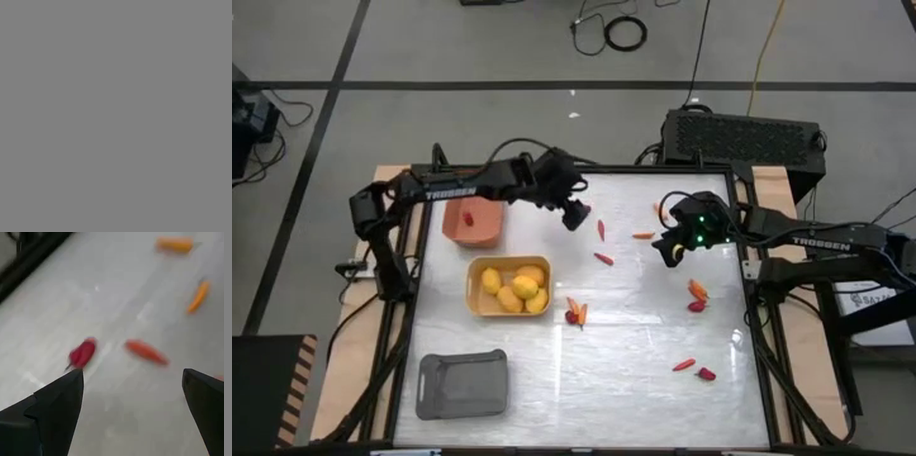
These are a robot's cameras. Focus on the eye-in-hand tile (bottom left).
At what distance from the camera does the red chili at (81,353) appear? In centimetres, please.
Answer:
23.3cm.
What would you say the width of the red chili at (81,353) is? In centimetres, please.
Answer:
2.2cm.
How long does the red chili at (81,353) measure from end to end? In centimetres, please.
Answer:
4.6cm.
